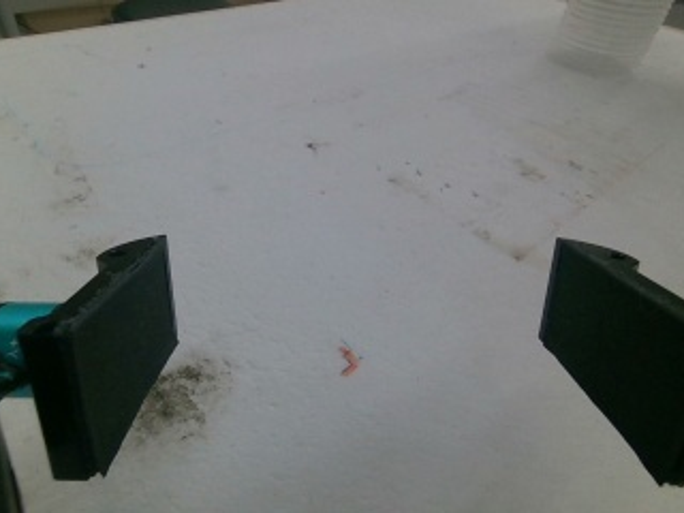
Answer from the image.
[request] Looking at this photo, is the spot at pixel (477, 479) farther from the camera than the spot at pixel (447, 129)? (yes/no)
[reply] no
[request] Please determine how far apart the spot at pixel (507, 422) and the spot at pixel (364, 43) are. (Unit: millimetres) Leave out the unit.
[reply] 347
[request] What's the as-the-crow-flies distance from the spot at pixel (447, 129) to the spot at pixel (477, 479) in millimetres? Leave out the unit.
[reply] 213
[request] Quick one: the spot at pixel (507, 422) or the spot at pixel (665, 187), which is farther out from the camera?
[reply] spot at pixel (665, 187)
